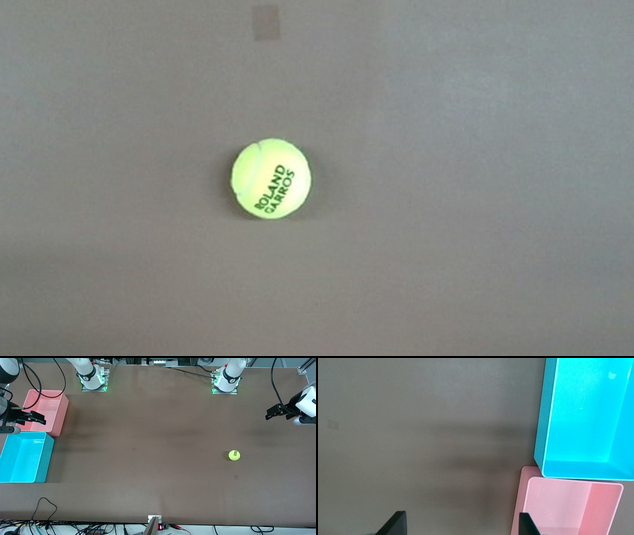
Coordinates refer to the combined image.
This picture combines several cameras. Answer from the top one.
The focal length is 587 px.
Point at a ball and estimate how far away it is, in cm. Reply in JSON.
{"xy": [270, 180], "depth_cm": 48.3}
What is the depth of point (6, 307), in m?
0.558
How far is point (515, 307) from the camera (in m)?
0.571
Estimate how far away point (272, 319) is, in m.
0.568
